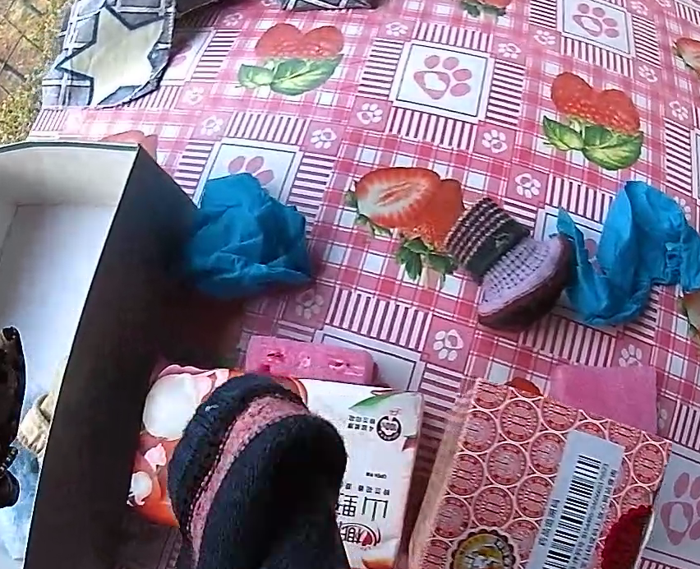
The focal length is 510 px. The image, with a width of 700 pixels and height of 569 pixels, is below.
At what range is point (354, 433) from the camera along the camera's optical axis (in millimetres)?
241

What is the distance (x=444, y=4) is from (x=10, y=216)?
0.433m

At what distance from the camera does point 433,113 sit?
36.6cm

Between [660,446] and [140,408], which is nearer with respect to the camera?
[660,446]

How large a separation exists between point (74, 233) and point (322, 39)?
26.5 cm

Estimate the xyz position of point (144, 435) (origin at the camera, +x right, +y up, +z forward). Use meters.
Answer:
(-0.113, -0.081, 0.254)

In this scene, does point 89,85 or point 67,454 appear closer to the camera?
point 67,454

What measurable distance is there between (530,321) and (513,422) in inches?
5.74

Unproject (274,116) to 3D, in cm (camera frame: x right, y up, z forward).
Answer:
(-5.5, 13.5, 38.4)

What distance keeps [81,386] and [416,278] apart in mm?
214

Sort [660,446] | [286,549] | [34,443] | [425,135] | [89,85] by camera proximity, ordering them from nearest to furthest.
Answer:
1. [286,549]
2. [660,446]
3. [34,443]
4. [425,135]
5. [89,85]

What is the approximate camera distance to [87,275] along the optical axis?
36.1 centimetres

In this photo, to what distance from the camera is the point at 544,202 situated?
33.6 cm

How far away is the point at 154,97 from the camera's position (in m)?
0.409

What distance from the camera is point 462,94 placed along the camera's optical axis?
0.368 meters

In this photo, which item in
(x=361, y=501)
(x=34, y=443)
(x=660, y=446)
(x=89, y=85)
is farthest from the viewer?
(x=89, y=85)

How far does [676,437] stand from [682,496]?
0.127 ft

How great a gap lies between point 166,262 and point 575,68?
355 mm

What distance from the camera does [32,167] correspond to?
324mm

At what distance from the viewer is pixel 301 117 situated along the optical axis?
38.0 centimetres

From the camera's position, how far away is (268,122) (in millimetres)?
383

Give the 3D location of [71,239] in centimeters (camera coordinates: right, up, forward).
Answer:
(-22.5, 4.7, 37.3)

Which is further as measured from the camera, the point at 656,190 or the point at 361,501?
the point at 656,190
